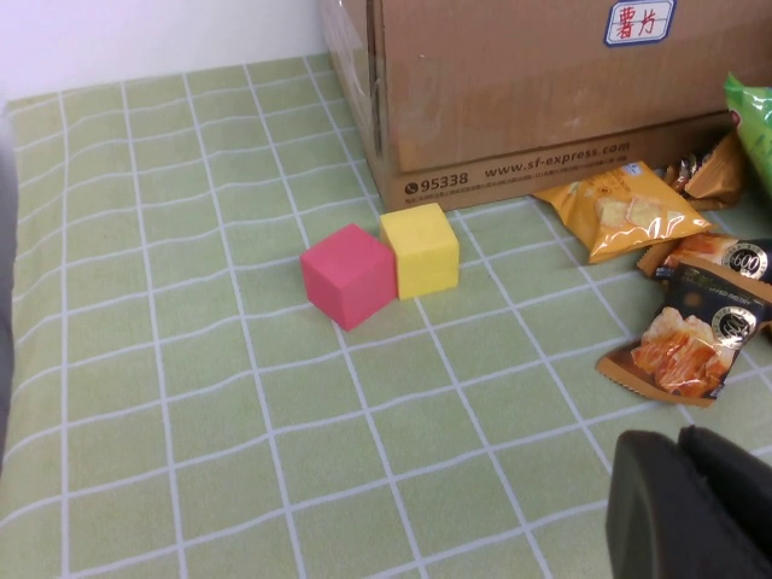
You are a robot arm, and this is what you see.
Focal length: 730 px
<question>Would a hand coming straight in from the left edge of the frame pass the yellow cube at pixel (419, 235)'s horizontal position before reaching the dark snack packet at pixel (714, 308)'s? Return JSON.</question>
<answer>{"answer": "yes"}</answer>
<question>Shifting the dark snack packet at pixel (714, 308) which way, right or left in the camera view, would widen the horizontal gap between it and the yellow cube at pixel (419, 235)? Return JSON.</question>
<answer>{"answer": "right"}</answer>
